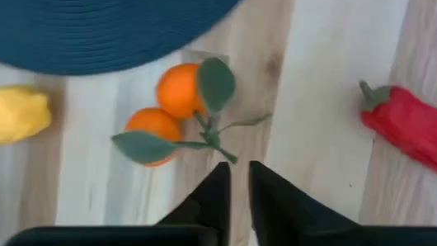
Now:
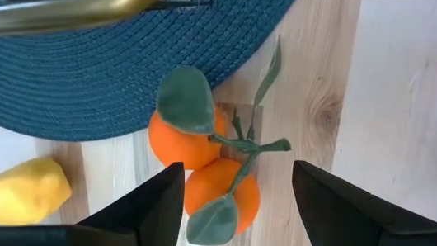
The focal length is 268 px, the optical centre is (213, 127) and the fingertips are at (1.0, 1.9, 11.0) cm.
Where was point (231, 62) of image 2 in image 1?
[209, 19]
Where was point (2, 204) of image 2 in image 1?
out of view
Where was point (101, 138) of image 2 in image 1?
[88, 73]
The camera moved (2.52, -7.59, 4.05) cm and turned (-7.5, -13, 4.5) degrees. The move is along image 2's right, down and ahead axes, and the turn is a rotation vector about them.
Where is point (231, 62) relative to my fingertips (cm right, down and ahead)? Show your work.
Match in image 1: (209, 19)
Lens distortion: small
Corrected for the turn = (209, 19) rotated by (7.5, 13, -4.5) degrees = (262, -29)
Shift in y = -29 - 62 = -91 px
Pixels from centre = -29 - 127 = -156 px
Depth = (focal length * move down - pixels from centre * move ahead) / shift = (268 * (-7.59) - (-156) * 4.05) / (-91) = (-2034.12 - (-631.8)) / (-91) = -1402.32 / (-91) = 15.4 cm
Right of the camera = (x - centre x) * depth / focal length = (231 - 213) * 15.4 / 268 = 1.0 cm
Down from the camera = (y - centre y) * depth / focal length = (62 - 127) * 15.4 / 268 = -3.7 cm
From the fingertips = (right, down, depth) - fingertips = (1.0, -3.7, 15.4) - (1.0, 1.9, 11.0) = (0.0, -5.6, 4.4) cm
If I closed now, would that point be between the fingertips? no
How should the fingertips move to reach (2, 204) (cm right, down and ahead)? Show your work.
Match in image 1: out of view, so can't triangulate
Estimated depth ≈ 17.5 cm
Right of the camera ≈ -14.0 cm
Down from the camera ≈ 5.1 cm
From the fingertips = (right, down, depth) - fingertips = (-14.0, 5.1, 17.5) - (1.0, 1.9, 11.0) = (-15.0, 3.2, 6.5) cm
If I closed now, would that point be between the fingertips? no
